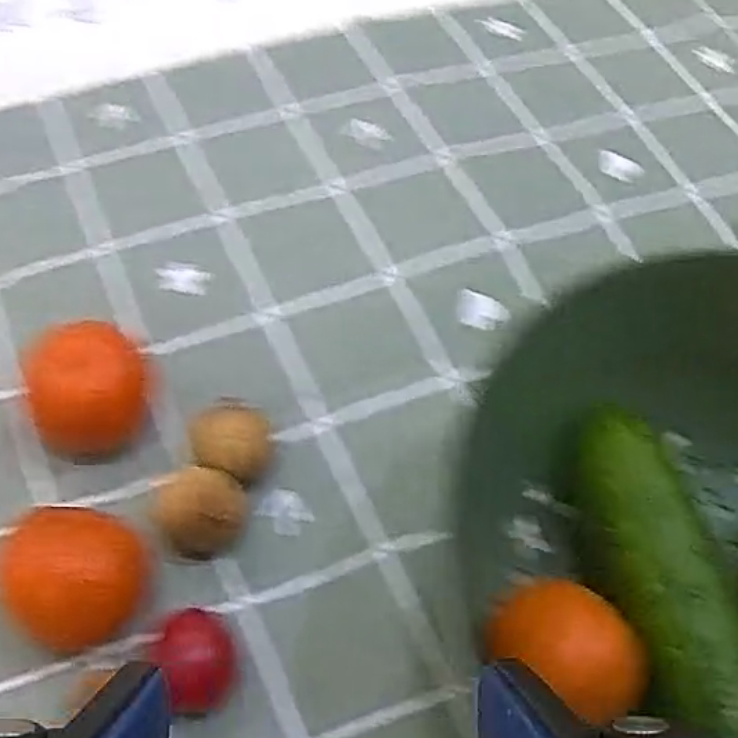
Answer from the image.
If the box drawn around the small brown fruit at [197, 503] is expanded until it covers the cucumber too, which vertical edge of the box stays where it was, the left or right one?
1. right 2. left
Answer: 2. left
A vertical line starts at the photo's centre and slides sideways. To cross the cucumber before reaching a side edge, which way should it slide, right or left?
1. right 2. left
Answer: 1. right
